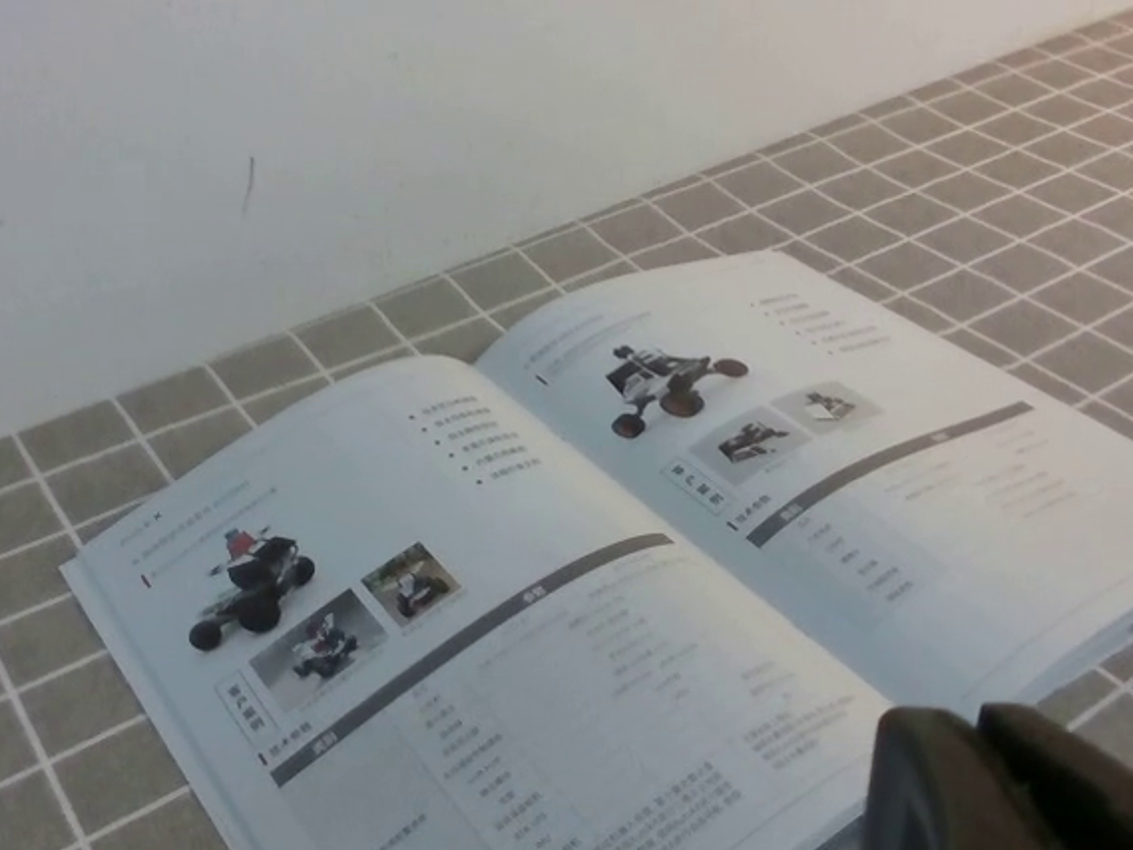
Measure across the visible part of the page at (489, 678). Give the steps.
True size: about 21.0 cm
Edges: (231, 846), (691, 548)
Size in pixels = sqrt((691 - 231)^2 + (846 - 548)^2) = 548 px
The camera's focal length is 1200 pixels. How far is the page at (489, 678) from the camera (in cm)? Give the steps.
Depth = focal length * true size / size in pixels = 1200 * 21.0 / 548 = 46.0 cm
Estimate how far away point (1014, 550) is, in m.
0.499
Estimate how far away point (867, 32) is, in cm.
79.4
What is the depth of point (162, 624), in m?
0.485
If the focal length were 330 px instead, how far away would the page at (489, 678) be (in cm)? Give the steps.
Depth = focal length * true size / size in pixels = 330 * 21.0 / 548 = 12.6 cm
